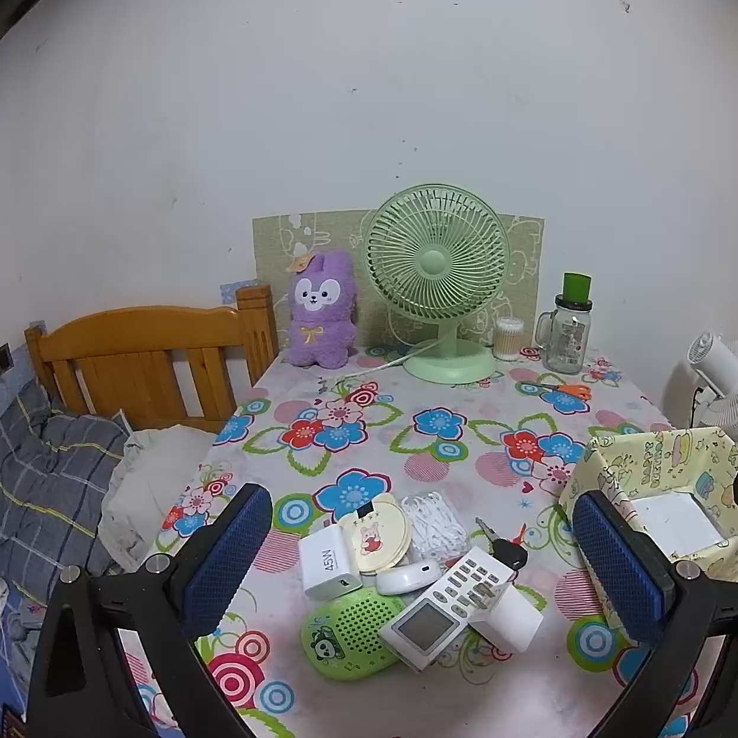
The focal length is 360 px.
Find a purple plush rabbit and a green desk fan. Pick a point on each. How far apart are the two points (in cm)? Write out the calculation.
Purple plush rabbit: pixel (322, 331), depth ≈ 64.6 cm
Green desk fan: pixel (434, 243), depth ≈ 48.3 cm
Offset across the image ≈ 22.3 cm
Depth offset = 64.6 - 48.3 = 16.3 cm
Total distance = √(offset across the image² + depth offset²) = √(22.3² + 16.3²) = 27.6 cm
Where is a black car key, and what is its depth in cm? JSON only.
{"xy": [512, 555], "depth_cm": 30.8}
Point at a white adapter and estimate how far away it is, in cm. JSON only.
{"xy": [329, 571], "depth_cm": 26.0}
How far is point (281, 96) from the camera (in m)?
0.519
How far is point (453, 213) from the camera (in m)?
0.468
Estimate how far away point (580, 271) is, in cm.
71.8
